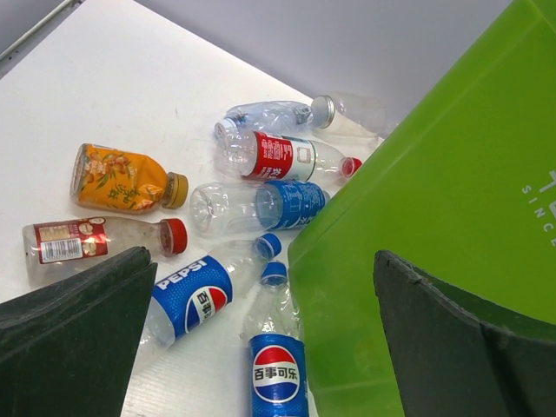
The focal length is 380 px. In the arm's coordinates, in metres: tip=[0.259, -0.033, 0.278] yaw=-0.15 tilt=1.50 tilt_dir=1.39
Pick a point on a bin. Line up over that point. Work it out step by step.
Bin: at (494, 193)
Going straight down, the gripper lands at: (141, 377)
Offset right in the picture ≈ 0.152 m
Offset up in the picture ≈ 0.074 m
Picture right, in the arm's axes = (cos(yaw), sin(yaw)) = (cos(-0.15), sin(-0.15)) = (0.989, -0.149)
Picture up, in the arm's axes = (-sin(yaw), cos(yaw)) = (0.149, 0.989)
Move = offset right × picture right + offset up × picture up = 0.152 × (0.989, -0.149) + 0.074 × (0.149, 0.989) = (0.161, 0.051) m
New position = tip + move = (0.259, -0.033) + (0.161, 0.051) = (0.420, 0.018) m
Length of the move = √(0.161² + 0.051²) = 0.169 m
Already lined up (within 0.02 m)? 0.169 ≥ 0.02, so no
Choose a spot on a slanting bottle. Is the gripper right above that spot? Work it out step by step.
Slanting bottle: at (68, 245)
Going straight down, the gripper lands at: (141, 377)
Offset right in the picture ≈ -0.092 m
Offset up in the picture ≈ 0.091 m
Picture right, in the arm's axes = (cos(yaw), sin(yaw)) = (cos(-0.15), sin(-0.15)) = (0.989, -0.149)
Picture up, in the arm's axes = (-sin(yaw), cos(yaw)) = (0.149, 0.989)
Move = offset right × picture right + offset up × picture up = -0.092 × (0.989, -0.149) + 0.091 × (0.149, 0.989) = (-0.077, 0.104) m
New position = tip + move = (0.259, -0.033) + (-0.077, 0.104) = (0.182, 0.071) m
Length of the move = √((-0.077)² + 0.104²) = 0.129 m
Lined up (within 0.02 m)? 0.129 ≥ 0.02, so no
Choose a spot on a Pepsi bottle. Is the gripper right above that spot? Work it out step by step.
Pepsi bottle: at (195, 291)
Going straight down, the gripper lands at: (141, 377)
Offset right in the picture ≈ 0.027 m
Offset up in the picture ≈ 0.071 m
Picture right, in the arm's axes = (cos(yaw), sin(yaw)) = (cos(-0.15), sin(-0.15)) = (0.989, -0.149)
Picture up, in the arm's axes = (-sin(yaw), cos(yaw)) = (0.149, 0.989)
Move = offset right × picture right + offset up × picture up = 0.027 × (0.989, -0.149) + 0.071 × (0.149, 0.989) = (0.037, 0.066) m
New position = tip + move = (0.259, -0.033) + (0.037, 0.066) = (0.296, 0.033) m
Length of the move = √(0.037² + 0.066²) = 0.076 m
Lined up (within 0.02 m)? 0.076 ≥ 0.02, so no
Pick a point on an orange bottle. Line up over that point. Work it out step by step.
Orange bottle: at (121, 182)
Going straight down, the gripper lands at: (141, 377)
Offset right in the picture ≈ -0.066 m
Offset up in the picture ≈ 0.173 m
Picture right, in the arm's axes = (cos(yaw), sin(yaw)) = (cos(-0.15), sin(-0.15)) = (0.989, -0.149)
Picture up, in the arm's axes = (-sin(yaw), cos(yaw)) = (0.149, 0.989)
Move = offset right × picture right + offset up × picture up = -0.066 × (0.989, -0.149) + 0.173 × (0.149, 0.989) = (-0.039, 0.181) m
New position = tip + move = (0.259, -0.033) + (-0.039, 0.181) = (0.220, 0.148) m
Length of the move = √((-0.039)² + 0.181²) = 0.185 m
Already lined up (within 0.02 m)? 0.185 ≥ 0.02, so no
